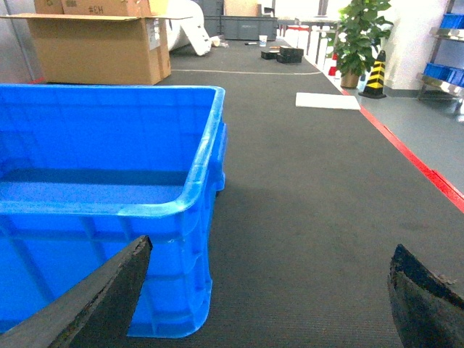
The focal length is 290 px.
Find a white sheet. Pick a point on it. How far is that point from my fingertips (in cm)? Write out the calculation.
Where the fingertips would meet: pixel (263, 245), depth ≈ 10.1 cm
White sheet: pixel (328, 100), depth ≈ 102.3 cm
Forward = object depth − fingertip depth = 102.3 − 10.1 = 92.2 cm
Right of the fingertips ≈ 31.1 cm
Down from the fingertips ≈ -30.4 cm
Distance = √(forward² + right² + down²) = √(92.2² + 31.1² + (-30.4)²) = 101.9 cm
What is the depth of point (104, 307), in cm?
7.6
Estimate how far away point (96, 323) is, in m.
0.073
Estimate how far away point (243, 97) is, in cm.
104.6
